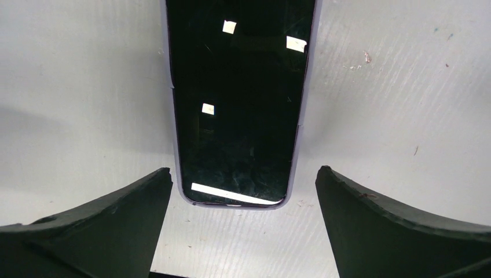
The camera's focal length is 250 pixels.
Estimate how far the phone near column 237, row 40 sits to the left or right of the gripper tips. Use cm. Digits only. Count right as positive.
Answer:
-0.3
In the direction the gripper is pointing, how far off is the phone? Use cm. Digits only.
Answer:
4.2
